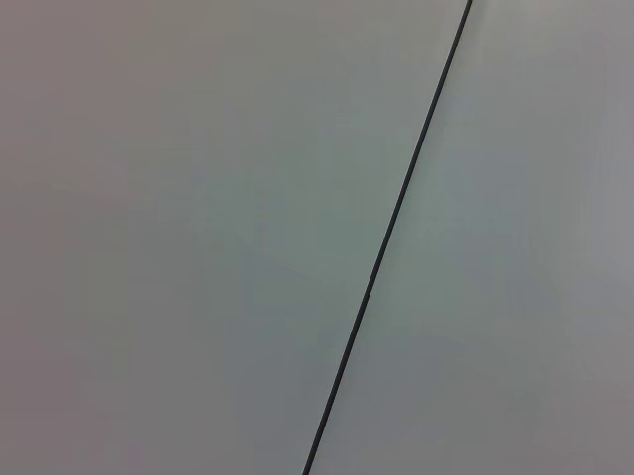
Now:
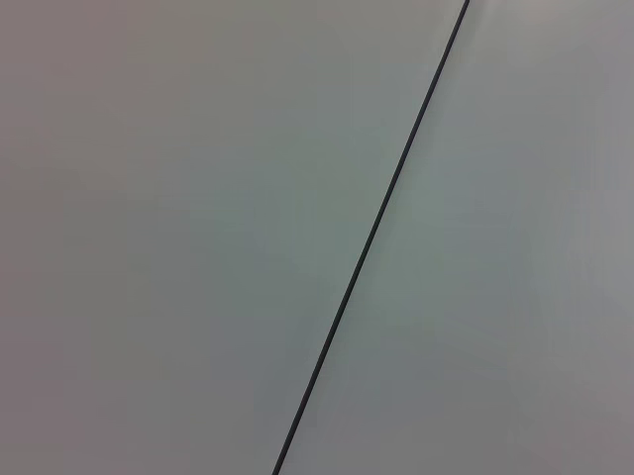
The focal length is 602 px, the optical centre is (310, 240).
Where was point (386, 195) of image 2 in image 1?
[398, 200]
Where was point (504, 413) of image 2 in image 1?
[527, 412]
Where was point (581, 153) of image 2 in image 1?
[592, 148]
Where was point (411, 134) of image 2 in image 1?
[420, 138]
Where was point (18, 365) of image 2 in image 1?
[45, 387]
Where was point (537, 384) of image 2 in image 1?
[559, 382]
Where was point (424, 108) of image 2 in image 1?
[431, 111]
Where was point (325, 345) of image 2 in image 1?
[345, 353]
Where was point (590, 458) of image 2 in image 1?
[616, 454]
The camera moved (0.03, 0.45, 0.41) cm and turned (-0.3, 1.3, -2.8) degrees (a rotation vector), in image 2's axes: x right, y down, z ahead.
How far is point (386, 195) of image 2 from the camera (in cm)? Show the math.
Same point in image 1: (398, 200)
Lens distortion: small
With the camera's turn undone = (398, 200) rotated by (0.3, -1.3, 2.8) degrees = (386, 201)
Disparity in y = 201 - 195 = 6 px, too small to triangulate
Depth ≈ 45.2 cm
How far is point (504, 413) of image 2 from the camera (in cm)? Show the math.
Same point in image 1: (527, 412)
Lens distortion: small
With the camera's turn undone = (527, 412) rotated by (0.3, -1.3, 2.8) degrees = (503, 417)
Disparity in y = 417 - 413 = 4 px, too small to triangulate
Depth ≈ 39.8 cm
